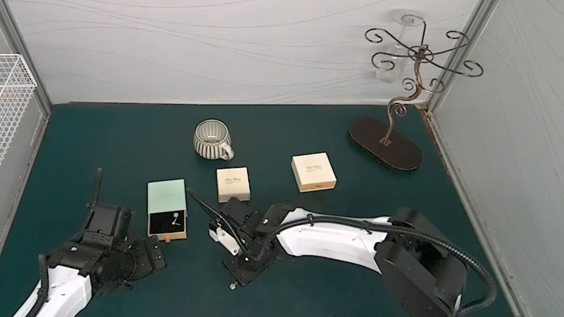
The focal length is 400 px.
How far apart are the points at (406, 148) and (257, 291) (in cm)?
58.8
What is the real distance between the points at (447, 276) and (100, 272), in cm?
46.9
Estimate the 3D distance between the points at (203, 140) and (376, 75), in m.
0.497
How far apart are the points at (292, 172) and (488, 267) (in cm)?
50.0
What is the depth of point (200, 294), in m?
0.879
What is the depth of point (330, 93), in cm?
120.1
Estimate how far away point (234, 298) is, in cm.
87.2
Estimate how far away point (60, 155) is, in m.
1.117
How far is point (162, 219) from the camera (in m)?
0.962
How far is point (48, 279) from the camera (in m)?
0.536
